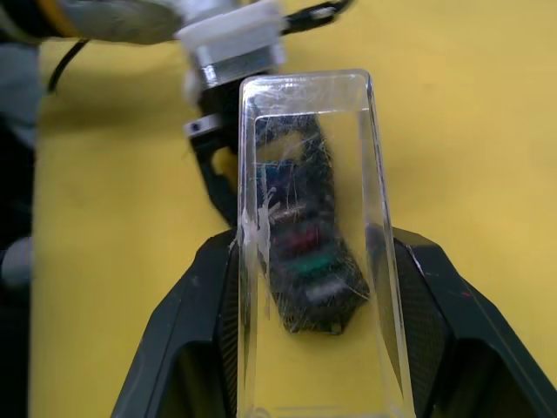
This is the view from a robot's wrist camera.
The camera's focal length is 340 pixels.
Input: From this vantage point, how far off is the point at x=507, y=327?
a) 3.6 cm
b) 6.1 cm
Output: b
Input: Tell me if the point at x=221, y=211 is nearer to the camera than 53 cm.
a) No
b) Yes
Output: b
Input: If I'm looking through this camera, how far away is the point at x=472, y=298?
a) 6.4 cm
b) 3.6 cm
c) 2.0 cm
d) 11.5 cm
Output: a
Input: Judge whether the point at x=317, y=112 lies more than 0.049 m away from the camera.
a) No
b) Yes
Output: b
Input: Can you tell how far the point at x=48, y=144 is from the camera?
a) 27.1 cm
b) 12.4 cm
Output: a
